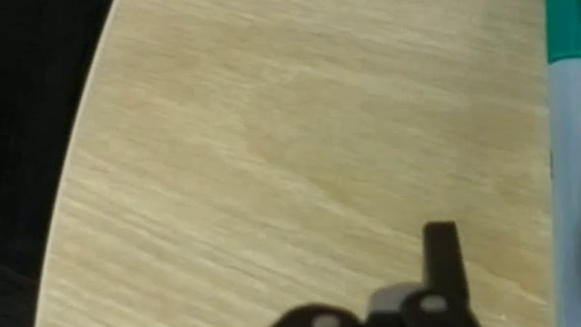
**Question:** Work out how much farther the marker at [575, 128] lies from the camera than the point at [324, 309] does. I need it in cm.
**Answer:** 4.3

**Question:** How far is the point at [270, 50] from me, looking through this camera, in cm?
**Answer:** 22.4

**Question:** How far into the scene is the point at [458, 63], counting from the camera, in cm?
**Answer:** 20.1

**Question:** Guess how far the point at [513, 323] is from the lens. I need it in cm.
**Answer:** 20.0

